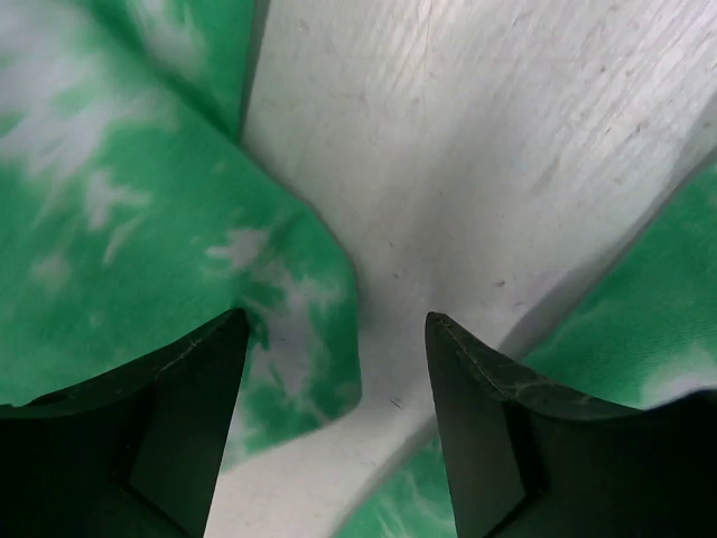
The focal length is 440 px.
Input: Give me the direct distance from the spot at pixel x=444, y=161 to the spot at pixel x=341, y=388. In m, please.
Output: 0.081
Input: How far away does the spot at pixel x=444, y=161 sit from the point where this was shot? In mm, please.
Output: 132
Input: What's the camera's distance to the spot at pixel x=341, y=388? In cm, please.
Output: 15.1
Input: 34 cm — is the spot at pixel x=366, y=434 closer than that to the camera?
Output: Yes
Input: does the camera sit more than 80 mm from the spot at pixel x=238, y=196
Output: Yes
